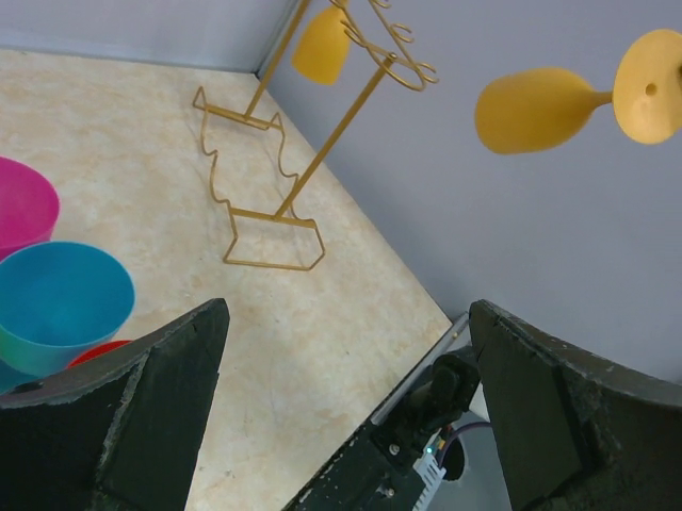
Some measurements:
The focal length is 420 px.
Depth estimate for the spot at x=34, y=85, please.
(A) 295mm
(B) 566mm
B
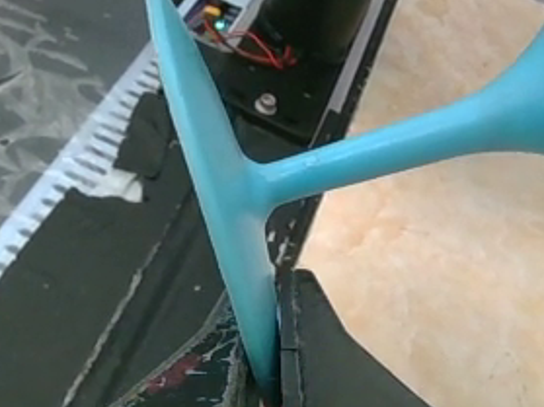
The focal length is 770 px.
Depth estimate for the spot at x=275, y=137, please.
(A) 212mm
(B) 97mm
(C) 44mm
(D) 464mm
D
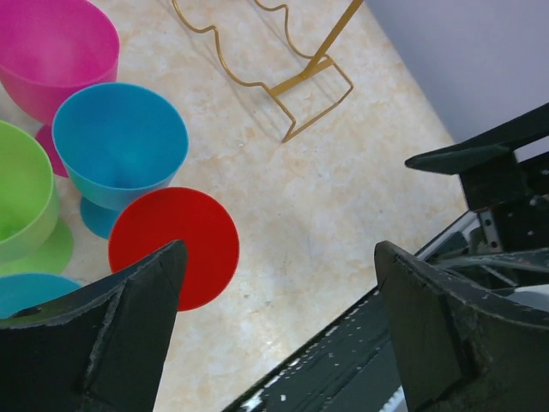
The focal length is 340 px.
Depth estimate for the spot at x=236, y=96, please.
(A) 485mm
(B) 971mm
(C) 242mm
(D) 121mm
A
